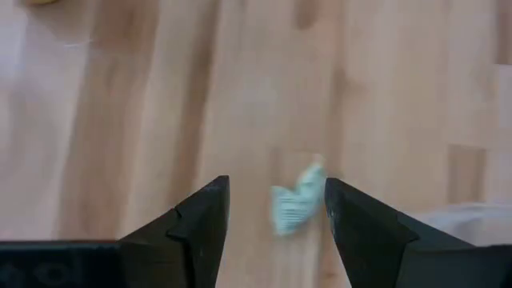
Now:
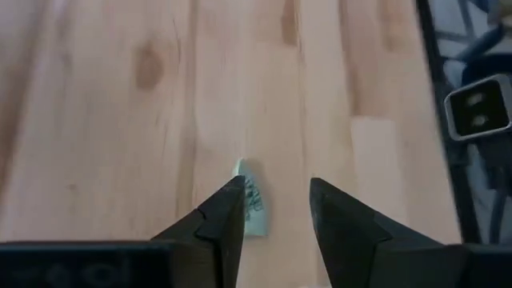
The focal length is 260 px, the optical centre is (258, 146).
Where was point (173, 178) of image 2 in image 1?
[323, 106]
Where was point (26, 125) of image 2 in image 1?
[213, 54]
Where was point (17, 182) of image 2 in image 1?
[210, 98]
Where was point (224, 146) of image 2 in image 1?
[366, 81]
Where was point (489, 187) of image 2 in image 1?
out of view
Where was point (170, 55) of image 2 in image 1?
out of view
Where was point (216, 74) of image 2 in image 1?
[360, 16]
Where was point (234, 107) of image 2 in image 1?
[376, 47]
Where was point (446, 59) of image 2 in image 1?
out of view
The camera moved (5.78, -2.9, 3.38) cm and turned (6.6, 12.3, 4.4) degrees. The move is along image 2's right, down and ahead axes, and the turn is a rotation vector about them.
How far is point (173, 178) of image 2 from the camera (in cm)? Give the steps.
Same point in image 1: (323, 106)
Lens distortion: small
Without the rotation = (323, 106) rotated by (-6.6, -12.3, -4.4) degrees = (263, 134)
Parallax in x = 263 - 173 = 90 px
Pixels from centre = 263 - 258 = 5 px
Depth = (focal length * move right - pixels from centre * move ahead) / parallax = (260 * 5.78 - 5 * 3.38) / 90 = (1502.8 - 16.9) / 90 = 1485.9 / 90 = 16.5 cm
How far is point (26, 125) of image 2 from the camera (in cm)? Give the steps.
Same point in image 1: (213, 54)
Lens distortion: small
Without the rotation = (213, 54) rotated by (-6.6, -12.3, -4.4) degrees = (149, 88)
Parallax in x = 149 - 26 = 123 px
Pixels from centre = 149 - 258 = -109 px
Depth = (focal length * move right - pixels from centre * move ahead) / parallax = (260 * 5.78 - (-109) * 3.38) / 123 = (1502.8 - (-368.42)) / 123 = 1871.22 / 123 = 15.2 cm
